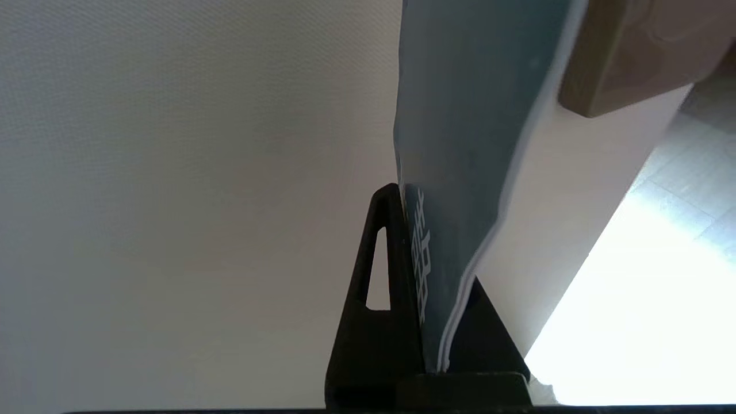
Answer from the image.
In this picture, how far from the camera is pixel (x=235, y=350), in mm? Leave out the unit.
280

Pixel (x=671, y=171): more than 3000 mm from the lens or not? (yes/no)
No.

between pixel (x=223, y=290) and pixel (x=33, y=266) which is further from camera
pixel (x=223, y=290)

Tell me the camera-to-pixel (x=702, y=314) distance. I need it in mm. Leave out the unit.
899

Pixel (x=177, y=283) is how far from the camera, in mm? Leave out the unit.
199

